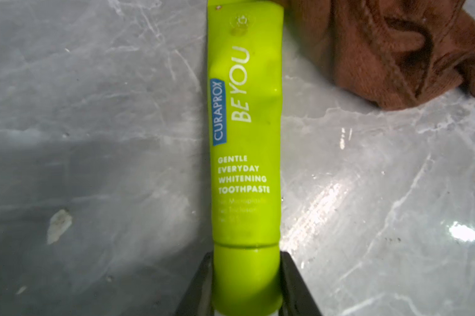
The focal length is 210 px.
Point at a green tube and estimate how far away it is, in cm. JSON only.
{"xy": [245, 150], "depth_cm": 9.2}
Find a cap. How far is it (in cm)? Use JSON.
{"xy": [246, 279], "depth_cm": 8.2}
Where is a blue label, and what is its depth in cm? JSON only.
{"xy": [219, 112], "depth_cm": 9.7}
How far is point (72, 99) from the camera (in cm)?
10.3
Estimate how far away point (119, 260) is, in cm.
9.4
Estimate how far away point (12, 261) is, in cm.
8.7
